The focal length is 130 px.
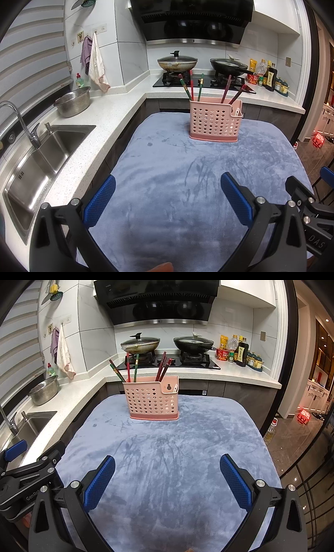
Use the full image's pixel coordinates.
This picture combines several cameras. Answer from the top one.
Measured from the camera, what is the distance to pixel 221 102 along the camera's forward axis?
0.427m

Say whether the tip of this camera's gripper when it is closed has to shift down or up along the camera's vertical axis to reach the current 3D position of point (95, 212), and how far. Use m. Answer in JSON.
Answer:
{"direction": "down", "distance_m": 0.019}

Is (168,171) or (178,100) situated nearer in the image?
(168,171)

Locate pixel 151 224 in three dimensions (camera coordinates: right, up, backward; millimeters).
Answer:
(-36, -203, -242)

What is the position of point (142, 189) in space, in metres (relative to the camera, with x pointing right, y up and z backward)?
(-0.067, -0.143, -0.321)

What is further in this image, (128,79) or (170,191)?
(128,79)

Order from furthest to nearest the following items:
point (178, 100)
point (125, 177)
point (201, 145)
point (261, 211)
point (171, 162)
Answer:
point (178, 100) > point (201, 145) > point (171, 162) > point (125, 177) > point (261, 211)

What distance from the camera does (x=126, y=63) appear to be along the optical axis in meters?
0.767

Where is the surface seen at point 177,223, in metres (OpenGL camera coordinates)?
(0.023, -0.198, -0.243)

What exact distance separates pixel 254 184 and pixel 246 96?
64.0 cm

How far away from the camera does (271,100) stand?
678 millimetres

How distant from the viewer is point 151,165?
1.274 ft

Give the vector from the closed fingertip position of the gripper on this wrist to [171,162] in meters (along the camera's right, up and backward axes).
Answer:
(0.016, -0.047, -0.263)

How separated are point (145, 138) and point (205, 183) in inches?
11.15

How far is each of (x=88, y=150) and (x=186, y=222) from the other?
0.374m

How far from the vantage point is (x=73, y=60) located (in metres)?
0.671

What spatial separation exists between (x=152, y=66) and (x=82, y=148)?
114.9 centimetres

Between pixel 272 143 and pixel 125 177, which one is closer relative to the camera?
pixel 125 177

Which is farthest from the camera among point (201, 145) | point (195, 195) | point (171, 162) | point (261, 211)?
point (201, 145)

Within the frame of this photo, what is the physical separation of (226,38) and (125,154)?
1.243m

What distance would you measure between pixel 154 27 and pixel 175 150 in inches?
42.86

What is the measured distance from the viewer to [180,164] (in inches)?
15.20

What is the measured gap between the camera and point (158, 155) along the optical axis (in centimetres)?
42.1

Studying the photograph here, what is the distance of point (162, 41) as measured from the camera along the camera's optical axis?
0.983m

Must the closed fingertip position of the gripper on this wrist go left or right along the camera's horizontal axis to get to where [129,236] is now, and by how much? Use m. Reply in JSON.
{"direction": "left", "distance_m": 0.083}

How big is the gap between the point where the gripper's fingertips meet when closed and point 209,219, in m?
0.217

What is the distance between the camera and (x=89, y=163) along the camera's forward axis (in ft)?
1.110
